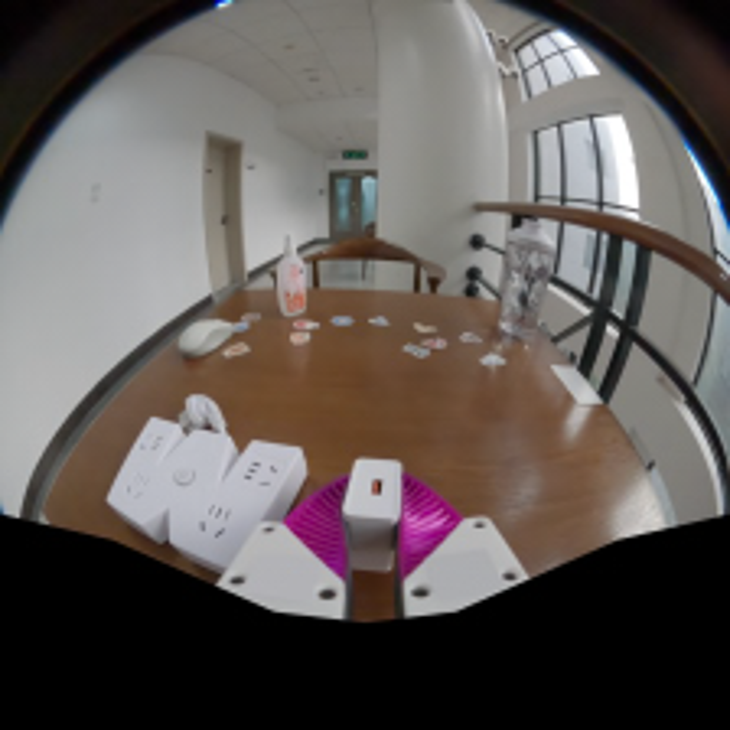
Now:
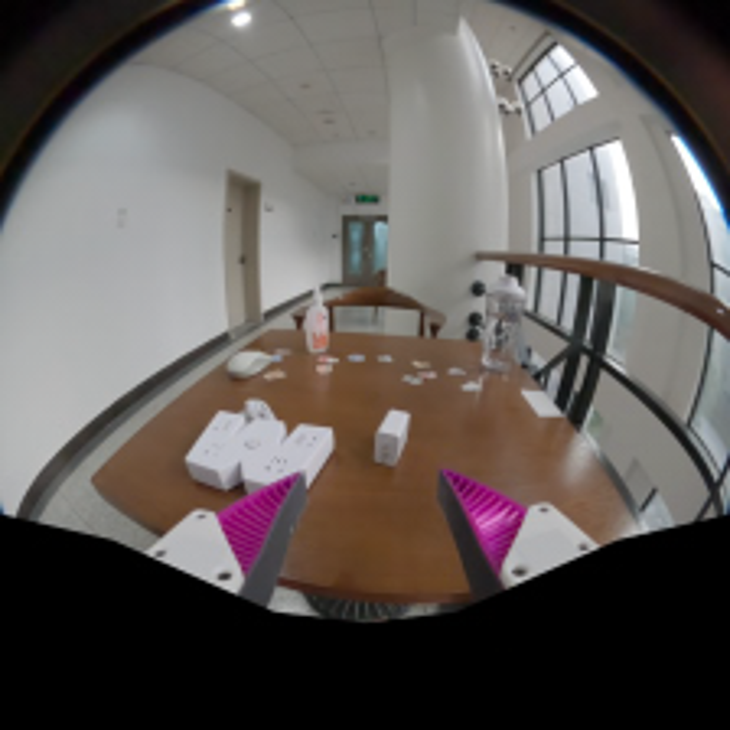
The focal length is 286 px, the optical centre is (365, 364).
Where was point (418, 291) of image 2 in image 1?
[412, 242]
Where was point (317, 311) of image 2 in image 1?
[291, 264]
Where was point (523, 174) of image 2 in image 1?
[519, 133]
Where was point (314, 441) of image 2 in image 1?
[273, 475]
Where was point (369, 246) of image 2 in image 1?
[357, 200]
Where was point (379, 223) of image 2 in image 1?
[367, 177]
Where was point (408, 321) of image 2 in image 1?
[403, 274]
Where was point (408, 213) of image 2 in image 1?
[400, 161]
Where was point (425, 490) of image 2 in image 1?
hidden
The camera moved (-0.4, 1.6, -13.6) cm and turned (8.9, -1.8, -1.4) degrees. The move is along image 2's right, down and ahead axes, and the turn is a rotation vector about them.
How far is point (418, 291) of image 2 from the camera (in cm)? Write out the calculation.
Same point in image 1: (412, 242)
Lens distortion: too large to triangulate
Depth by eye ≈ 166.4 cm
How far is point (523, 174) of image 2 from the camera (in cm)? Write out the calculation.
Same point in image 1: (519, 133)
Lens distortion: too large to triangulate
Depth by eye ≈ 477.4 cm
